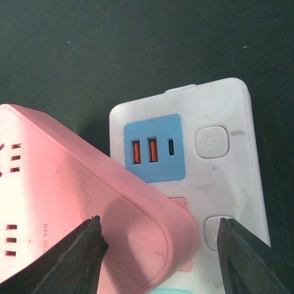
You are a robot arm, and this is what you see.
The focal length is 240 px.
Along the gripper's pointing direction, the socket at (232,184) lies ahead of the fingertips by 1.8 cm.
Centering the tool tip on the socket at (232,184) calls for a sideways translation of 3.2 cm right.
